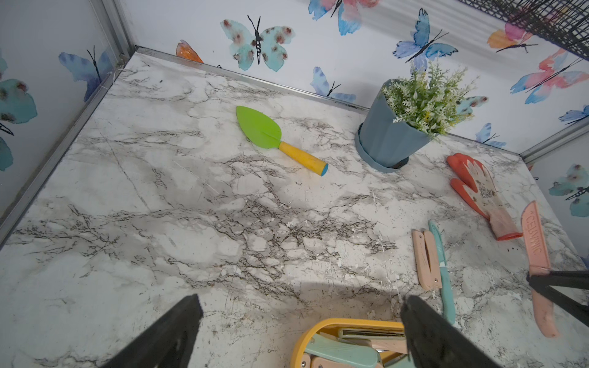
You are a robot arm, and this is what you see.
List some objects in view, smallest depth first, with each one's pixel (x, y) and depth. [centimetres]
- yellow basket: [331, 326], 26.2 cm
- teal folding knife: [449, 313], 34.5 cm
- potted plant: [406, 114], 35.1 cm
- green trowel: [260, 129], 40.8 cm
- red gardening glove: [475, 185], 50.5 cm

